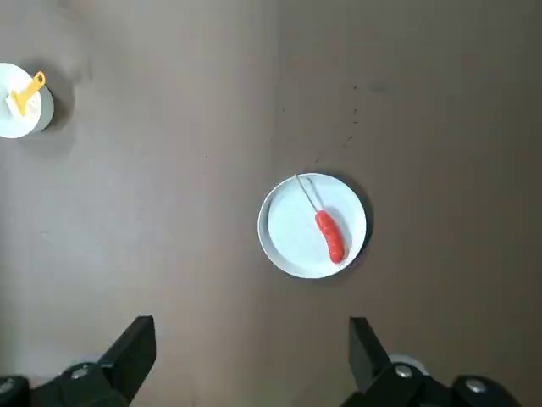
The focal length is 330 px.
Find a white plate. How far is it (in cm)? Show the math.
Location: (292, 241)
Opposite edges: (258, 225), (366, 225)
Apparent size = 366 - 258 = 108 px
Physical size ≈ 18.3 cm
Depth = focal length × physical size / apparent size = 330 × 18.3 / 108 = 55.9 cm
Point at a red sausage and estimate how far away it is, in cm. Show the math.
Location: (326, 224)
Opposite edges: (322, 210), (341, 260)
Apparent size = √((341 - 322)² + (260 - 210)²) = 53 px
Physical size ≈ 9.2 cm
Depth = focal length × physical size / apparent size = 330 × 9.2 / 53 = 57.3 cm
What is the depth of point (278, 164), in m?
0.562
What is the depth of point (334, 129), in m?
0.545
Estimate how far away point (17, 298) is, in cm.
64.7
